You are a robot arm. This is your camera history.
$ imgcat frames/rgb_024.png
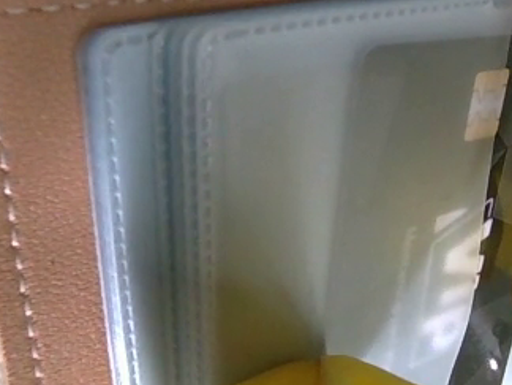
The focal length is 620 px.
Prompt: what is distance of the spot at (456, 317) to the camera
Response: approximately 11.0 centimeters

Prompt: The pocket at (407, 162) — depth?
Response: approximately 8.7 centimeters

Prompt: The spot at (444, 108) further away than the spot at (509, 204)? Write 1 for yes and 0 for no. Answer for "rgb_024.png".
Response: 0

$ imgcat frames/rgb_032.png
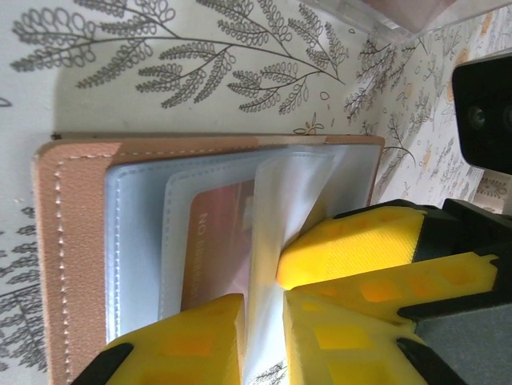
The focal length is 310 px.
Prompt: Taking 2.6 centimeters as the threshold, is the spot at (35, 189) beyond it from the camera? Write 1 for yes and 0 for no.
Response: 1

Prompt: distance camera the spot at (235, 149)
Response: approximately 9.5 centimeters

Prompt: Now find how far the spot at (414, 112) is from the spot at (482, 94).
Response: approximately 8.6 centimeters

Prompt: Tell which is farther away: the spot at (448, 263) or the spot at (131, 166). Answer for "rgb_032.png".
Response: the spot at (448, 263)

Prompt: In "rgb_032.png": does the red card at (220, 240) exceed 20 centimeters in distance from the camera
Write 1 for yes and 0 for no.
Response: 0

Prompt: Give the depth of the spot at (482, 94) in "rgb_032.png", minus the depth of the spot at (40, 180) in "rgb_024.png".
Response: 5.0 centimeters

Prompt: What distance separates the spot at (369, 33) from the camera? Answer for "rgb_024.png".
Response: approximately 7.4 centimeters

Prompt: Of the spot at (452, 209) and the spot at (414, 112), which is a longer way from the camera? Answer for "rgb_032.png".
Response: the spot at (414, 112)

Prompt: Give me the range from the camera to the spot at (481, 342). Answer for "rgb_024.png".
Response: approximately 11.9 centimeters

